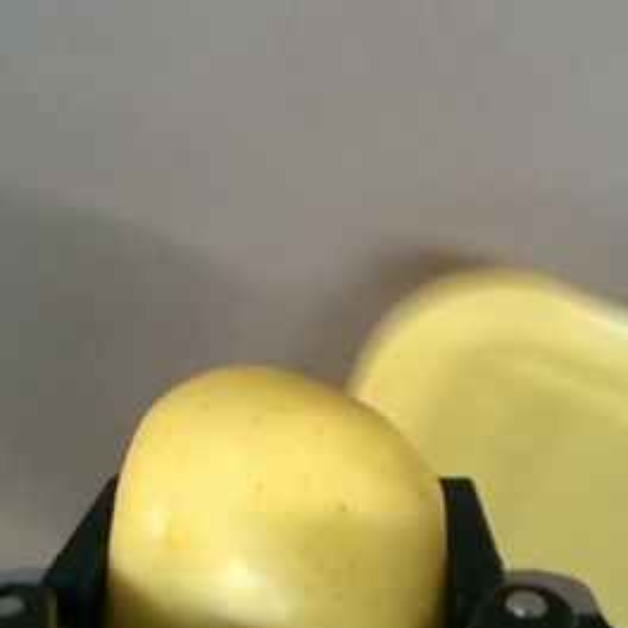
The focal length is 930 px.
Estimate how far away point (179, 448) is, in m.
0.13
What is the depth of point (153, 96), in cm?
25.0
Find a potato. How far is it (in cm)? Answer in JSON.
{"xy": [277, 600], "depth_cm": 12.1}
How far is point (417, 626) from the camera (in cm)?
12.6
